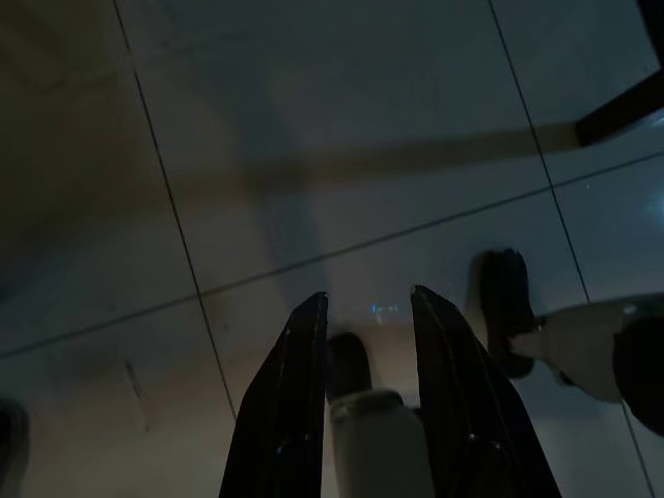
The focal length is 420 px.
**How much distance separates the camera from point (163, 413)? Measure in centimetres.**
64.9 centimetres.

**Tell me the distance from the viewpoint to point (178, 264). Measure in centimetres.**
66.7 centimetres.

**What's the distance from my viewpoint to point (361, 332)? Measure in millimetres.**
652 millimetres.

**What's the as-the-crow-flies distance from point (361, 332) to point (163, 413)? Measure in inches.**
13.0 inches.

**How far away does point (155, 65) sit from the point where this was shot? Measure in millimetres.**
701 millimetres.

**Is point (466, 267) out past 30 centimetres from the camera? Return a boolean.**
True

